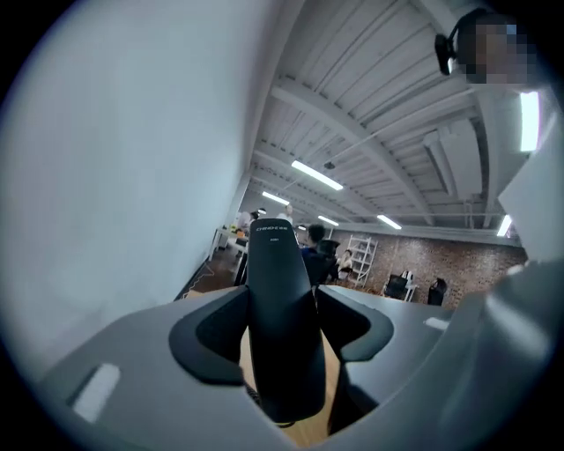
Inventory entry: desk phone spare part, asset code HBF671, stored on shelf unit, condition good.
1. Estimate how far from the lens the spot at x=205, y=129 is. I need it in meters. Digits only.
0.7
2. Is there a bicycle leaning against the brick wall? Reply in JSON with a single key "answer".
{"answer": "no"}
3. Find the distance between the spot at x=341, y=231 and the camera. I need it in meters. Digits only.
5.3
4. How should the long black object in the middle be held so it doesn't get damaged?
Grip it gently but firmly by its sides and avoid dropping it.
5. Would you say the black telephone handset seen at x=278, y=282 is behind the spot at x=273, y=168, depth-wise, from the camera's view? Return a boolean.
false
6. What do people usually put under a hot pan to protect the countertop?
A trivet
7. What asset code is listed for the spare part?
The asset code listed is HBF671.
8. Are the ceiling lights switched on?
Yes, the ceiling lights are glowing.
